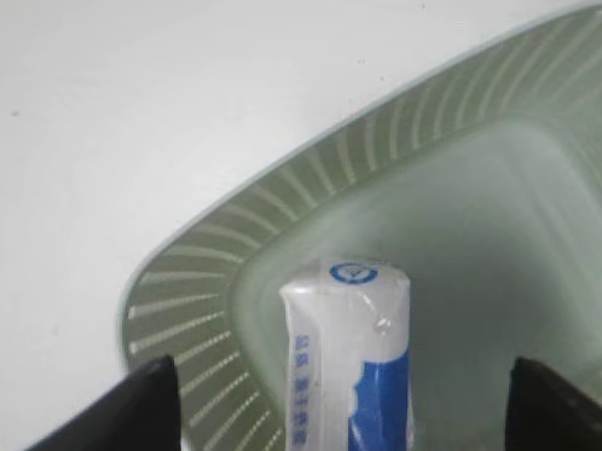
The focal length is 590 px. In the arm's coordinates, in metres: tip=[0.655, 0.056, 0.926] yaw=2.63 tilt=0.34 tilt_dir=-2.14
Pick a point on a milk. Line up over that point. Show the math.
Milk: at (346, 383)
Where the gripper would land: (336, 354)
Error right in the image ≈ 0.004 m
Error up in the image ≈ -0.008 m
Image right, in the arm's axes = (cos(yaw), sin(yaw)) = (cos(2.63), sin(2.63)) = (-0.872, 0.490)
Image up, in the arm's axes = (-sin(yaw), cos(yaw)) = (-0.490, -0.872)
Move = error right · image right + error up · image up = 0.004 · (-0.872, 0.490) + (-0.008) · (-0.490, -0.872) = (0.000, 0.009) m
Goal = tip + move = (0.655, 0.056) + (0.000, 0.009) = (0.655, 0.065) m
Length of the move = √(0.000² + 0.009²) = 0.009 m
Already lined up (within 0.02 m)? 0.009 < 0.02, so yes
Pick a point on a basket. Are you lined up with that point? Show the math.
Basket: at (524, 117)
Where the gripper would land: (336, 354)
Error right in the image ≈ 0.085 m
Error up in the image ≈ 0.087 m
Image right, in the arm's axes = (cos(yaw), sin(yaw)) = (cos(2.63), sin(2.63)) = (-0.872, 0.490)
Image up, in the arm's axes = (-sin(yaw), cos(yaw)) = (-0.490, -0.872)
Move = error right · image right + error up · image up = 0.085 · (-0.872, 0.490) + 0.087 · (-0.490, -0.872) = (-0.117, -0.034) m
Goal = tip + move = (0.655, 0.056) + (-0.117, -0.034) = (0.538, 0.022) m
Length of the move = √((-0.117)² + (-0.034)²) = 0.122 m
Lined up (within 0.02 m)? 0.122 ≥ 0.02, so no
